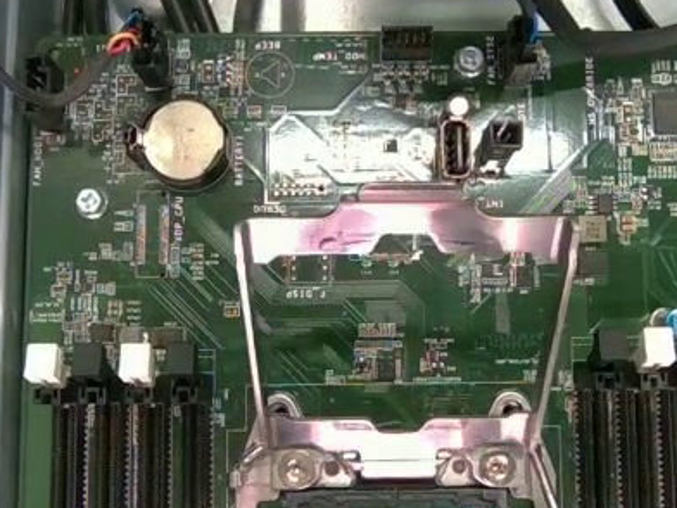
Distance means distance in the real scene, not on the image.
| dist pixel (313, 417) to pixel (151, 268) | 5.4 centimetres |
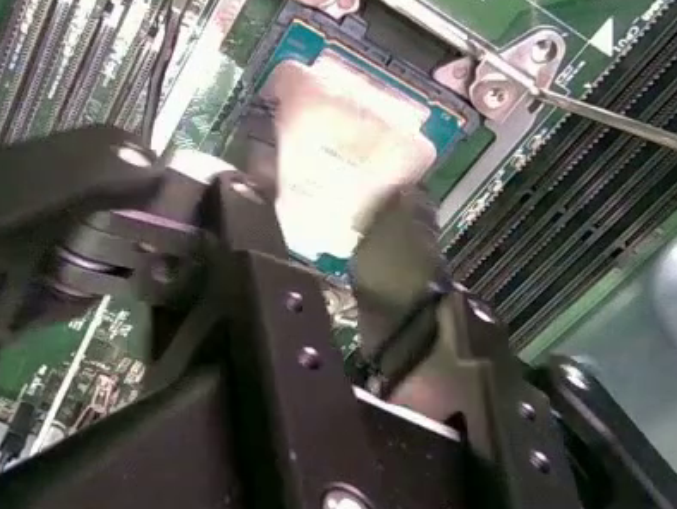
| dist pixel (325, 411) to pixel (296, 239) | 9.9 centimetres |
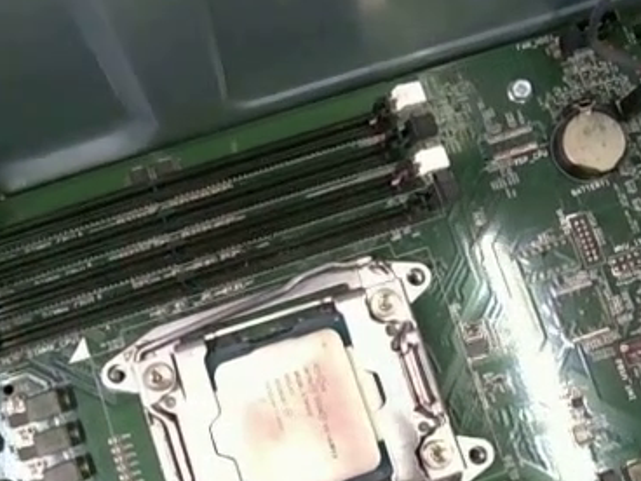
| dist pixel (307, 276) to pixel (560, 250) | 7.9 centimetres |
